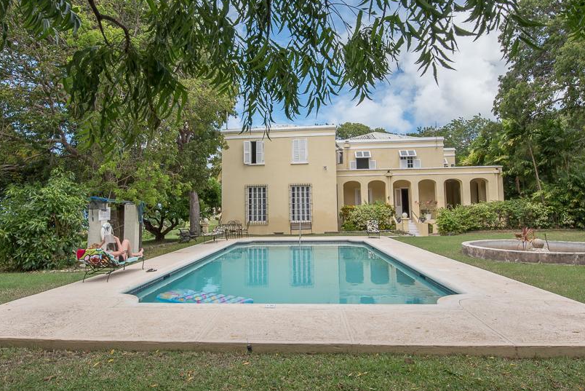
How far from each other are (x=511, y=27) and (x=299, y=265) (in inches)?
432

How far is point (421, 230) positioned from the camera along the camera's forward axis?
19571mm

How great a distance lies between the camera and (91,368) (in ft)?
11.5

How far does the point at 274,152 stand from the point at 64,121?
1126cm

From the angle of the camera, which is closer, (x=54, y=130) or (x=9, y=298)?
(x=9, y=298)

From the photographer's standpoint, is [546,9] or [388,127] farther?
[388,127]

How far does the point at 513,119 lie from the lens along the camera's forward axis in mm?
18803

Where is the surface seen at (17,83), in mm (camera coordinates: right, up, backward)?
(-7657, 3134, -10901)

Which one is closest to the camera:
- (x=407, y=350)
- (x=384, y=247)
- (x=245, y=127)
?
(x=245, y=127)

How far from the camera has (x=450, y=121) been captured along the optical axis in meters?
43.7

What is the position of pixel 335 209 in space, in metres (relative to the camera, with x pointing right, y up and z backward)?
(2.15, -0.67, -20.68)

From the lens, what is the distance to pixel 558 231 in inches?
685

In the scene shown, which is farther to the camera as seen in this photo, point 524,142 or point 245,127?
point 524,142

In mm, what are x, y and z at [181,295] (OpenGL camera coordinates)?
(-2138, -1901, -7789)

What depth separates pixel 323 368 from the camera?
11.3 feet

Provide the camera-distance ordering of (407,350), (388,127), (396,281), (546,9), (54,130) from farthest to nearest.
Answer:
(388,127) → (546,9) → (54,130) → (396,281) → (407,350)

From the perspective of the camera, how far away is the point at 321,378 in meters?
3.24

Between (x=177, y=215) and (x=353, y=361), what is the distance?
60.0 feet

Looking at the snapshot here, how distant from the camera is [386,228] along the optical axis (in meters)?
20.8

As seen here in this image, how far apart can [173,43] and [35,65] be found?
1167 cm

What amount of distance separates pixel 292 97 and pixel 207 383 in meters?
2.30

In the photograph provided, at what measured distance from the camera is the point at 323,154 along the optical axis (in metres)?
20.9

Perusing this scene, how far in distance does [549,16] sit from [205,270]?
57.6 ft
